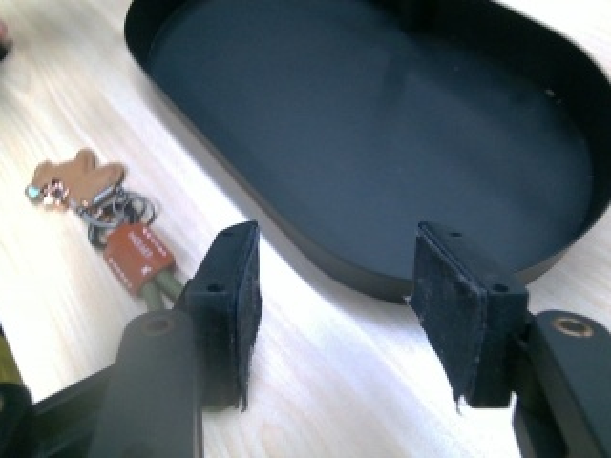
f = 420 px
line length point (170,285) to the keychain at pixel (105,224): 5.5 centimetres
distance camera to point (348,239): 19.0 centimetres
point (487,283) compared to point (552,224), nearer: Point (487,283)
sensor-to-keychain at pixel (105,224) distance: 21.0 centimetres
